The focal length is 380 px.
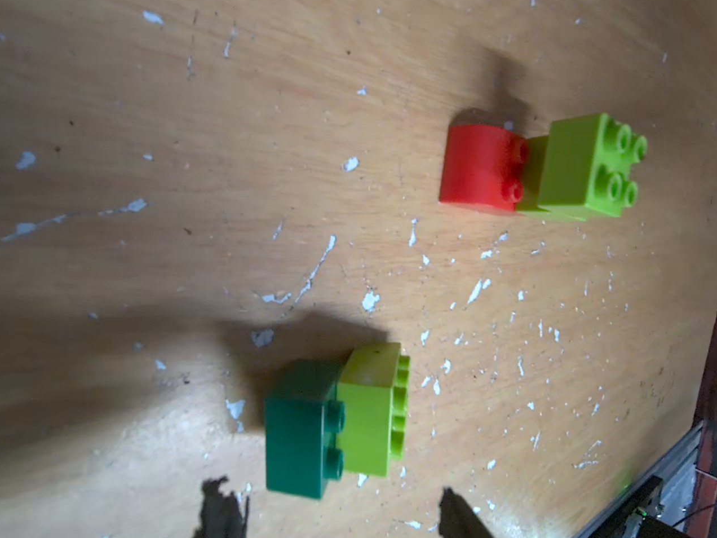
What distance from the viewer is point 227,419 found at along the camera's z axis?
13.1 cm

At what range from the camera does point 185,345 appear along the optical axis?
0.390 feet

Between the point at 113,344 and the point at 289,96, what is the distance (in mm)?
93

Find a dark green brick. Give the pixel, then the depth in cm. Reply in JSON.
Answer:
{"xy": [301, 445], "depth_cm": 11.5}

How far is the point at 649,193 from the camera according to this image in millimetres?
345

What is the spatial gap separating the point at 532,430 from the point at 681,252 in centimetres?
29.1

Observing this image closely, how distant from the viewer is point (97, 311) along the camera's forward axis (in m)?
0.103

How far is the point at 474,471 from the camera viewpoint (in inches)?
9.28

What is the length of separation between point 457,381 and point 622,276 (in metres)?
0.213

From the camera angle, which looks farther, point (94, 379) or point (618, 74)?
point (618, 74)

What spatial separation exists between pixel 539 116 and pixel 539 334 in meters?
0.128

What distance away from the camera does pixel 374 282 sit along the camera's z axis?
165mm

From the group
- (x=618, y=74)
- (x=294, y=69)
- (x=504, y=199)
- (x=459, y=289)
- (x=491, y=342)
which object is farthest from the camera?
(x=618, y=74)

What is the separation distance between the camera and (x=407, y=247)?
0.575 ft

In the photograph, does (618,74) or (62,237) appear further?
(618,74)

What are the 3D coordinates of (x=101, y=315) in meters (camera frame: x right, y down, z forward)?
(-0.074, 0.013, 0.104)

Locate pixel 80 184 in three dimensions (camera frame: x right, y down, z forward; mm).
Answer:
(-74, -21, 98)

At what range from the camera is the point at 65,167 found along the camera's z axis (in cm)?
9.6
